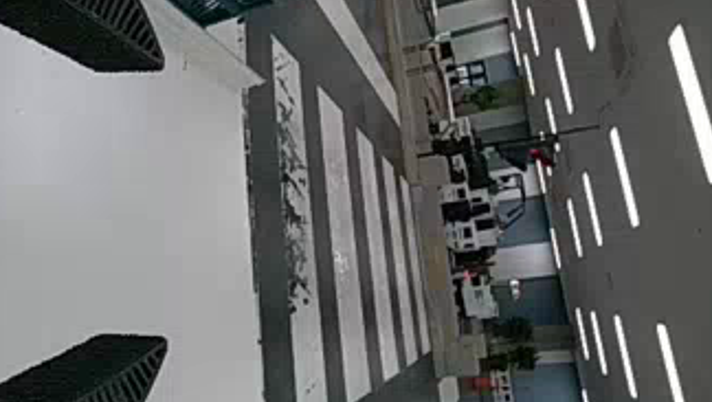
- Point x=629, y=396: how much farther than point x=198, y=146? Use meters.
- 7.14 meters.
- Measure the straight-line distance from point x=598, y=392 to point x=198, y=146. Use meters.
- 11.96 meters.
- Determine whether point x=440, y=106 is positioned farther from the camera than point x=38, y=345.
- Yes.
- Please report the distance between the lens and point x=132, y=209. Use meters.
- 0.47 meters.
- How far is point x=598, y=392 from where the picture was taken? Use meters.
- 10.41 meters.
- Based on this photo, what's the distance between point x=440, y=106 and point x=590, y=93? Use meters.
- 4.27 meters.
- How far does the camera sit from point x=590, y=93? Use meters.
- 7.00 meters.
